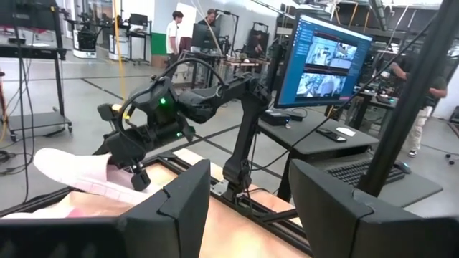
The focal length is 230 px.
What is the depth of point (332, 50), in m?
1.12
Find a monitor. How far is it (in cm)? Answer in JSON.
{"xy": [325, 56], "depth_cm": 111.5}
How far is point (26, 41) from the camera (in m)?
2.03
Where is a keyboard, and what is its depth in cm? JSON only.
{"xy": [348, 173], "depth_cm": 94.1}
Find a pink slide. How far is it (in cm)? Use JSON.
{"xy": [83, 172], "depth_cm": 42.0}
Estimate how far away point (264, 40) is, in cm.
513.8
